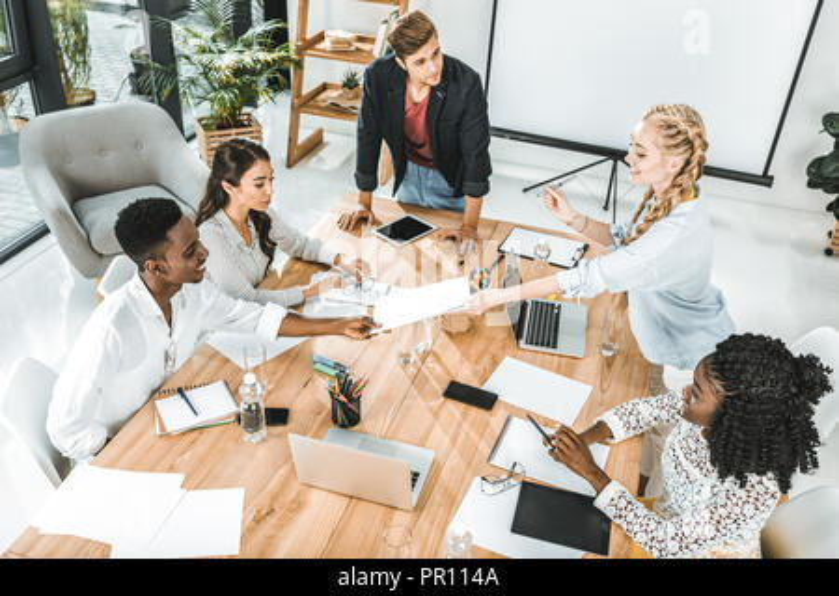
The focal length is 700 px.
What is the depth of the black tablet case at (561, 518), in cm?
168.7
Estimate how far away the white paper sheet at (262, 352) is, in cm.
220.7
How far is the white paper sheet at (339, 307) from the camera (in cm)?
240.4
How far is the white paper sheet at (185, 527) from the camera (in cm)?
161.5
